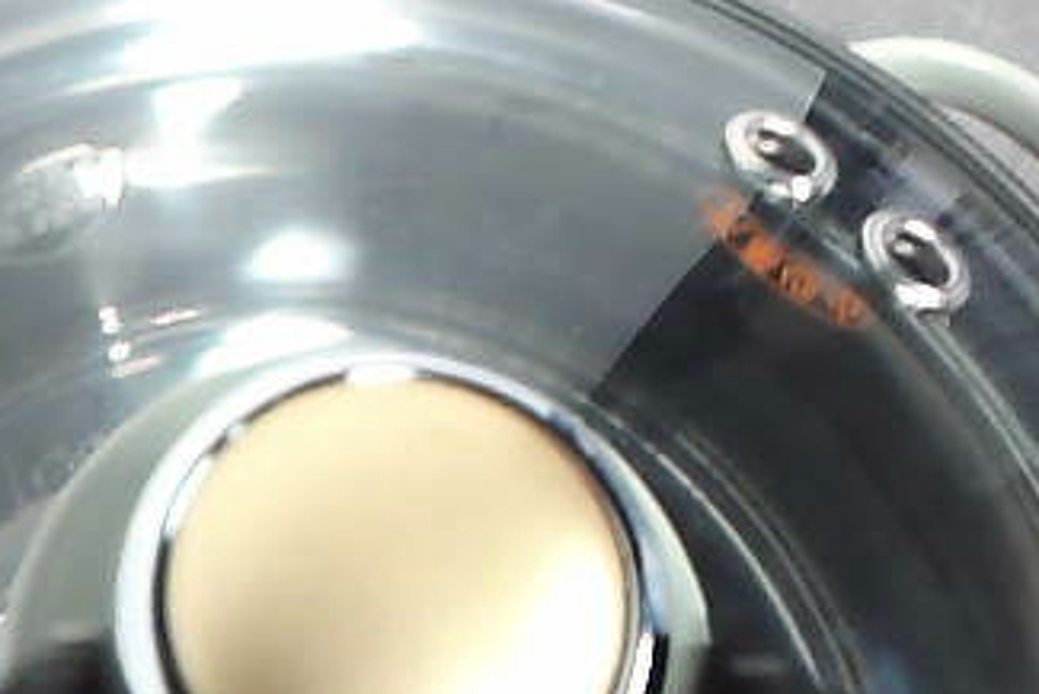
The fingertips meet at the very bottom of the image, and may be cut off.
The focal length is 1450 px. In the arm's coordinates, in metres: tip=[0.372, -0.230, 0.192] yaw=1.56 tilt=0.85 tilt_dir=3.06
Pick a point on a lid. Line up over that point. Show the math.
Lid: at (768, 378)
Going straight down, the gripper lands at: (403, 672)
Offset right in the image ≈ 0.058 m
Offset up in the image ≈ 0.062 m
Image right, in the arm's axes = (cos(yaw), sin(yaw)) = (cos(1.56), sin(1.56)) = (0.011, 1.000)
Image up, in the arm's axes = (-sin(yaw), cos(yaw)) = (-1.000, 0.011)
Move = offset right * image right + offset up * image up = 0.058 * (0.011, 1.000) + 0.062 * (-1.000, 0.011) = (-0.061, 0.059) m
Target = tip + move = (0.372, -0.230) + (-0.061, 0.059) = (0.311, -0.171) m
Length of the move = sqrt((-0.061)^2 + 0.059^2) = 0.085 m
Lined up already (within 0.02 m)? 0.085 >= 0.02, so no
